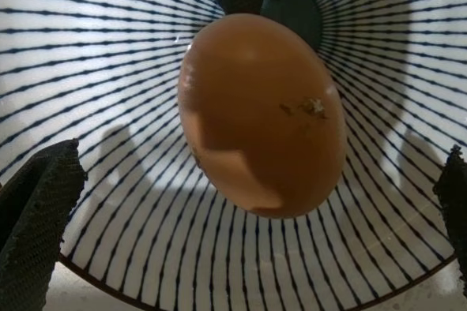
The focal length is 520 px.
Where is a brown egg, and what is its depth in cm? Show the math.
Position in the image: (263, 125)
Endpoints: (215, 22), (309, 211)
Apparent size = √((309 − 215)² + (211 − 22)²) = 211 px
Real size ≈ 5.4 cm
Depth = focal length × real size / apparent size = 520 × 5.4 / 211 = 13.3 cm
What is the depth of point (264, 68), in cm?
11.9
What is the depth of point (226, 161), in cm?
12.8
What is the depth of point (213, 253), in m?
0.173
